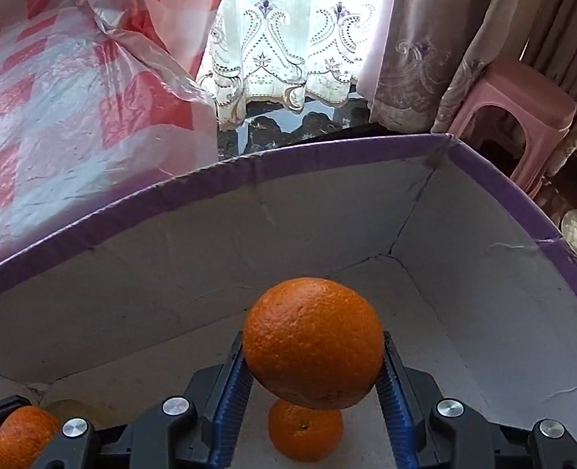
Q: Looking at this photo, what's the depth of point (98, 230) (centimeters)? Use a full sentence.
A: The range from the camera to point (98, 230) is 12.9 centimeters.
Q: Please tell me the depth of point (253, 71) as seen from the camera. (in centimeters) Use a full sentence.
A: From the viewpoint of this photo, point (253, 71) is 94.9 centimeters away.
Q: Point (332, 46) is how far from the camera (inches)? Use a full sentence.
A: Point (332, 46) is at a depth of 36.0 inches.
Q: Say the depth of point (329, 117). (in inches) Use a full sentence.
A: The z-distance from the camera to point (329, 117) is 44.8 inches.
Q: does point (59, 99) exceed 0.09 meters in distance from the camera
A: yes
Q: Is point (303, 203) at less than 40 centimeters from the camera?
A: yes
